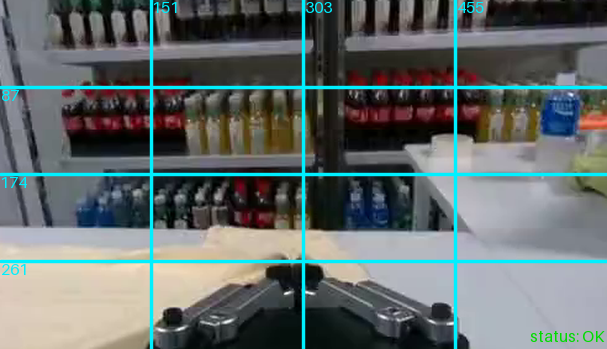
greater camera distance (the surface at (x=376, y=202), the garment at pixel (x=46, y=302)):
The surface at (x=376, y=202).
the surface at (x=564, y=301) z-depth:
17.4 in.
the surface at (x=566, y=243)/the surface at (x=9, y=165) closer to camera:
The surface at (x=566, y=243).
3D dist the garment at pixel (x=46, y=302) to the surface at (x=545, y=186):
33.5 in.
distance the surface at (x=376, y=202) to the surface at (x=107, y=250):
38.1 in.
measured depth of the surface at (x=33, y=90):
75.4 in.
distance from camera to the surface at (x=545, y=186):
31.8 in.
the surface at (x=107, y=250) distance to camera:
22.1 in.
